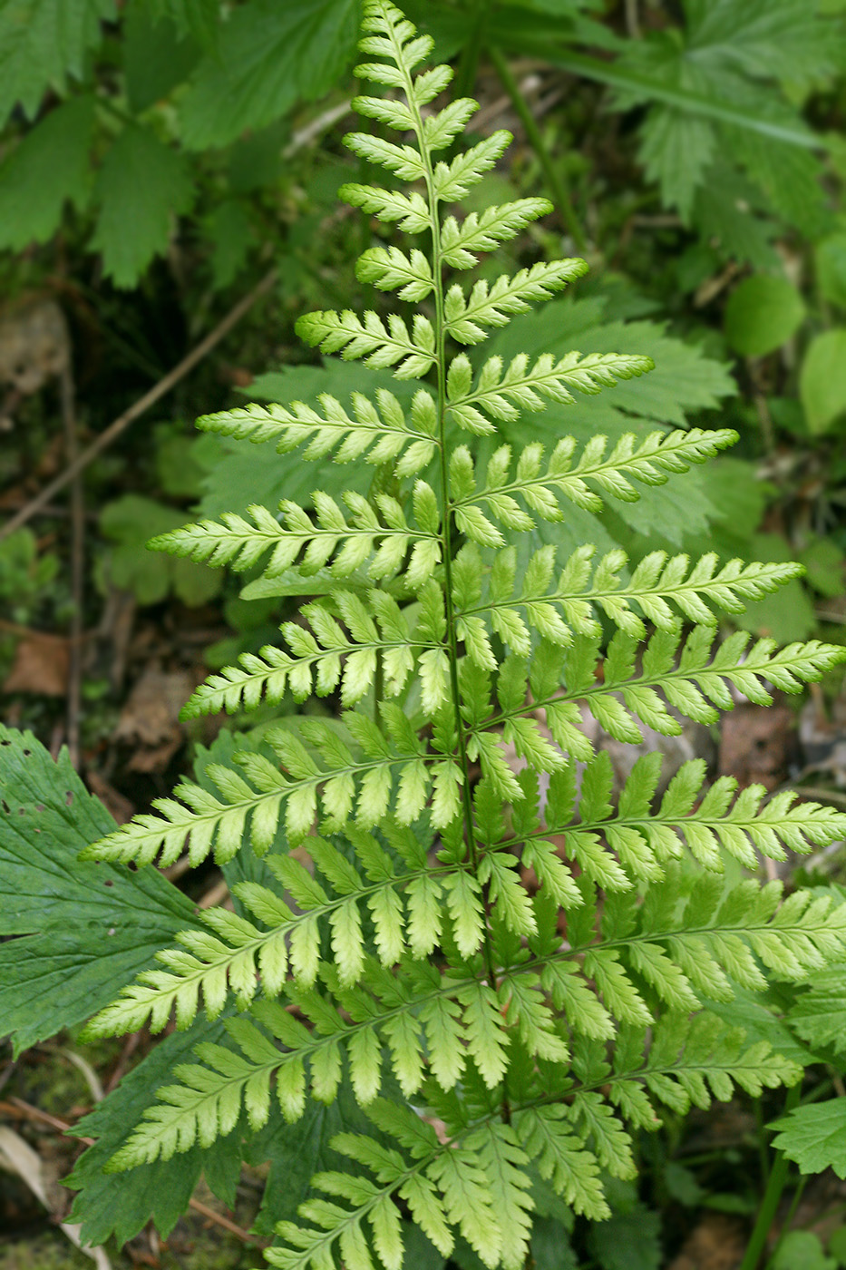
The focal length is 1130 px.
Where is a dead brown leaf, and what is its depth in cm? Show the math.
Pixel: (154, 719)
Edges: (139, 771), (168, 670)
Span in pixels = √((168 - 139)² + (771 - 670)²) = 105 px
True span ≈ 3.8 cm
Depth = focal length × true span / span in pixels = 1130 × 3.8 / 105 = 40.9 cm
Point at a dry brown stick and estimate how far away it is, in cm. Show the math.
Pixel: (75, 567)
Edges: (67, 357), (75, 765)
Span in pixels = √((75 - 67)² + (765 - 357)²) = 408 px
True span ≈ 16.7 cm
Depth = focal length × true span / span in pixels = 1130 × 16.7 / 408 = 46.3 cm
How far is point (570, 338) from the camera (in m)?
0.335
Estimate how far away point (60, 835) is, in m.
0.254
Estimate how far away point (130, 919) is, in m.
0.253
